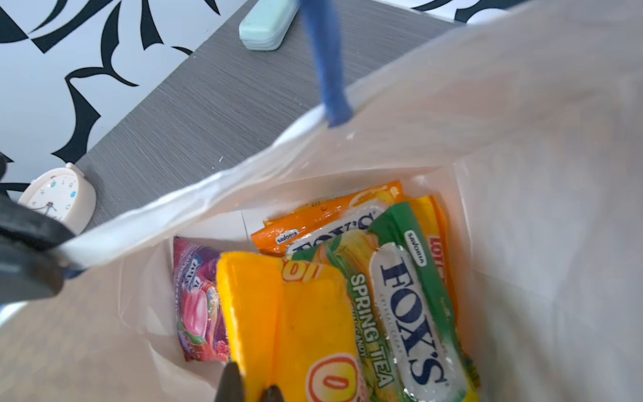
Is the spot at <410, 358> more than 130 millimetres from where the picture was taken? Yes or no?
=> yes
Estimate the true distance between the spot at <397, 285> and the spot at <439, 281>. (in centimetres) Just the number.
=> 2.9
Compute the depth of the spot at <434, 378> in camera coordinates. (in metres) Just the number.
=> 0.214
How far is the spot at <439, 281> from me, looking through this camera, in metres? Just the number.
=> 0.233
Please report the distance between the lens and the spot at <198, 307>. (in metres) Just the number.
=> 0.276
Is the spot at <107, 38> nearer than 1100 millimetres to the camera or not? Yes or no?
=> yes
